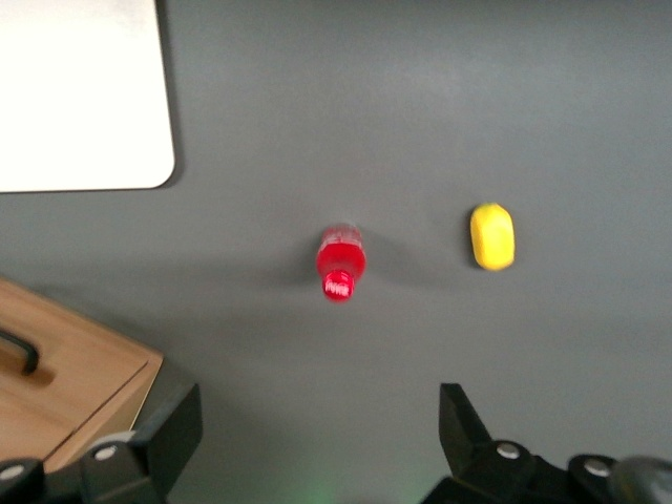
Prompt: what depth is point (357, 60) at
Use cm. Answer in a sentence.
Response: The camera sees point (357, 60) at a depth of 47.0 centimetres.

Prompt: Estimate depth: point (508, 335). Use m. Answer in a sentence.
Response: Along the camera's viewing axis, point (508, 335) is 0.550 metres out.

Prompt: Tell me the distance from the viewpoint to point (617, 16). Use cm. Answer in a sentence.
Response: Relative to the camera, point (617, 16) sits at a depth of 45.8 centimetres.

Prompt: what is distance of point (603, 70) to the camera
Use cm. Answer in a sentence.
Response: The distance from the camera to point (603, 70) is 47.2 centimetres.

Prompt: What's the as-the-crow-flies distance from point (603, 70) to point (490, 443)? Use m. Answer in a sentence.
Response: In the real scene, point (603, 70) and point (490, 443) are separated by 0.530 metres, point to point.

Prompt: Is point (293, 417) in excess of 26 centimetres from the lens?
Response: yep

